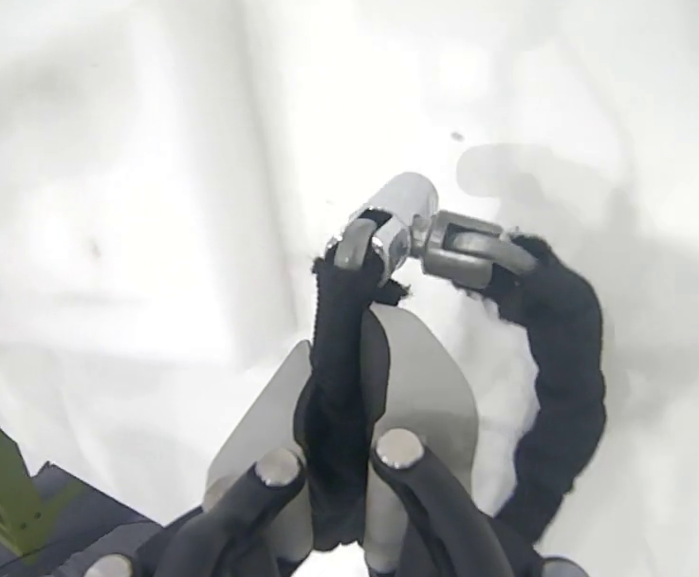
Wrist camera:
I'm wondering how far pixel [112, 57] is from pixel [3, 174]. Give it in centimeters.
14.7 centimeters
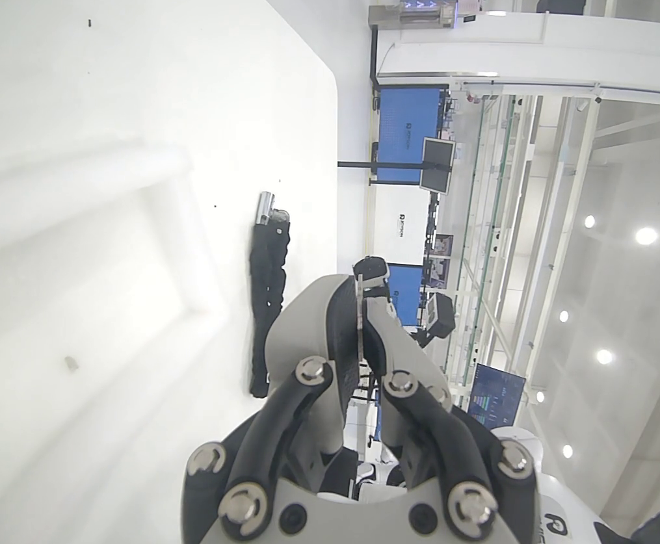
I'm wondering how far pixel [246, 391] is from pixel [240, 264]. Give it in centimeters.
18.5 centimeters
